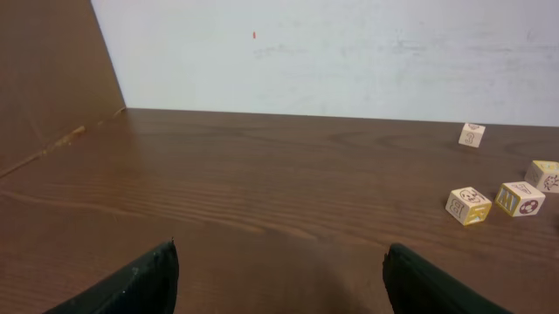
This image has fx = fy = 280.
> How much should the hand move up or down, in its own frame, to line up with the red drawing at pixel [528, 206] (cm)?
12.2 centimeters down.
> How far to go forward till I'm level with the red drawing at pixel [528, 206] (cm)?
19.8 centimeters.
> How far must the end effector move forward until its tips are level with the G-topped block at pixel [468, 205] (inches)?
7.4 inches.
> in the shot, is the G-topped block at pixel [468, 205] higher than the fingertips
Yes.
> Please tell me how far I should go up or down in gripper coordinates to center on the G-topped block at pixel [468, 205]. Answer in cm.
11.4 centimeters down.
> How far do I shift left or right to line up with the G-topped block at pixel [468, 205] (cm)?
20.9 centimeters right.
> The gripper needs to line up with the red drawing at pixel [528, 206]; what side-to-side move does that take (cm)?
28.8 centimeters right.
